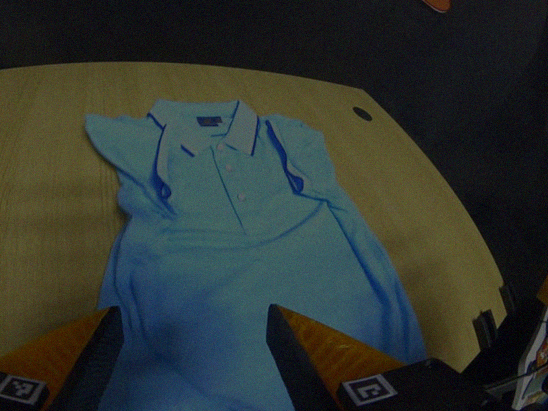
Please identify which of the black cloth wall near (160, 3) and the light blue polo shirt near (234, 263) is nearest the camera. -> The light blue polo shirt.
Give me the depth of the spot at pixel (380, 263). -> 0.356 meters.
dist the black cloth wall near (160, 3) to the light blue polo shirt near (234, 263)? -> 0.456 meters.
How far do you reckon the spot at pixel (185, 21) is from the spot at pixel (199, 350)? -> 0.539 meters.
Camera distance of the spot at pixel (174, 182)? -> 0.316 meters.
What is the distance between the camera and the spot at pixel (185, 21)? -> 0.401 meters.
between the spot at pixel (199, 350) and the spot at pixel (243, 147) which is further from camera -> The spot at pixel (243, 147).
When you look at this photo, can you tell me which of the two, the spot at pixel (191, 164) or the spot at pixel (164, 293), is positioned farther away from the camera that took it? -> The spot at pixel (191, 164).
